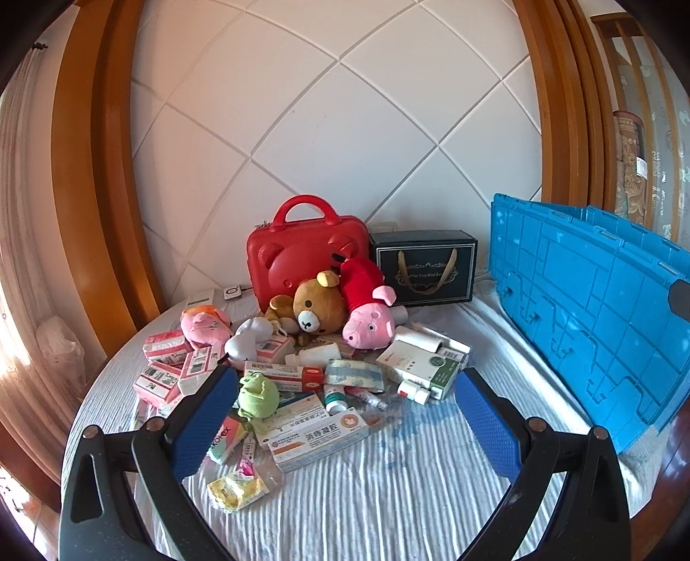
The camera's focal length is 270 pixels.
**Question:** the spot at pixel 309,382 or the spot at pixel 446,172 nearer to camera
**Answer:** spot at pixel 309,382

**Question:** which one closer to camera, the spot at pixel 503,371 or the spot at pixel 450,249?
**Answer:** spot at pixel 503,371

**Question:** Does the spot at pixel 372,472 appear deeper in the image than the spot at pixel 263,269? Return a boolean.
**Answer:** false

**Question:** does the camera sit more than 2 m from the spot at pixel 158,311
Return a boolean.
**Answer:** false

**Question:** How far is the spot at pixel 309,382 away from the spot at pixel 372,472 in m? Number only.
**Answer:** 0.191

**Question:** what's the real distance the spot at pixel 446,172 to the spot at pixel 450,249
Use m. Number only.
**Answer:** 0.332

